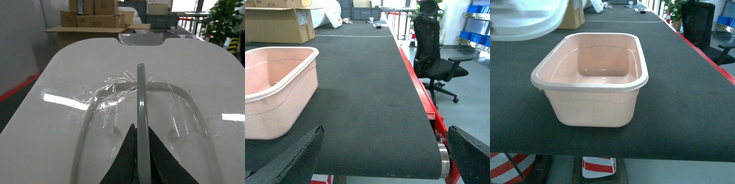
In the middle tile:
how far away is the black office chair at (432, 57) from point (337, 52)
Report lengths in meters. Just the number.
1.064
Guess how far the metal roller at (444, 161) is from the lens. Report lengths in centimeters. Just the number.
35.2
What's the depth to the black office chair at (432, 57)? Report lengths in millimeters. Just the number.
1601
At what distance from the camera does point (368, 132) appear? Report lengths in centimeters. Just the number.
39.8
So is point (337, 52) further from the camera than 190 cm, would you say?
no
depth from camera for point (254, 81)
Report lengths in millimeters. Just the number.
515
